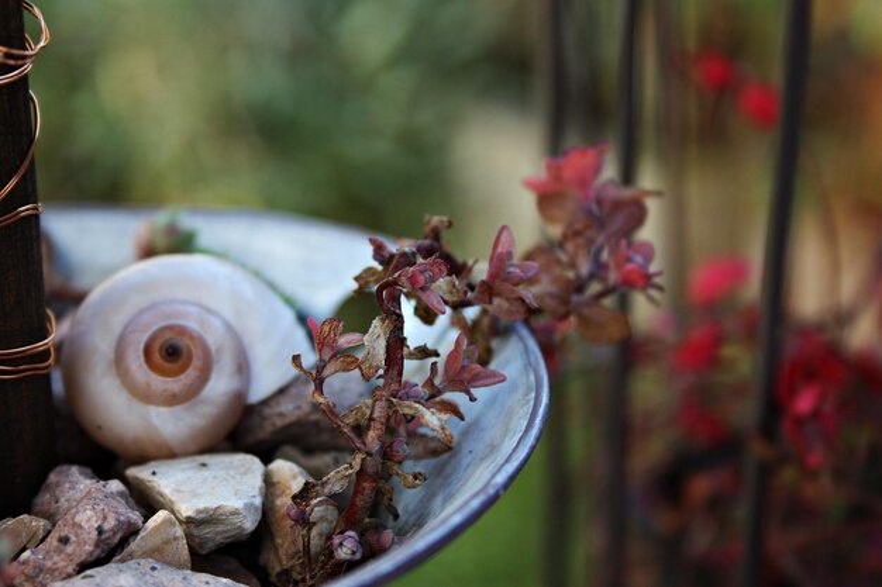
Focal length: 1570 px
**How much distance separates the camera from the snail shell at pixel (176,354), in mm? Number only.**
308

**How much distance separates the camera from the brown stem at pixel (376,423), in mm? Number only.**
275

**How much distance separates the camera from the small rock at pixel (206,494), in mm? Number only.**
287

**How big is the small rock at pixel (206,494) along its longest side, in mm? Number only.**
26

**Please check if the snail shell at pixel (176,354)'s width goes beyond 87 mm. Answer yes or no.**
No.

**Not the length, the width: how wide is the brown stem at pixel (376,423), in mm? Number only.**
4

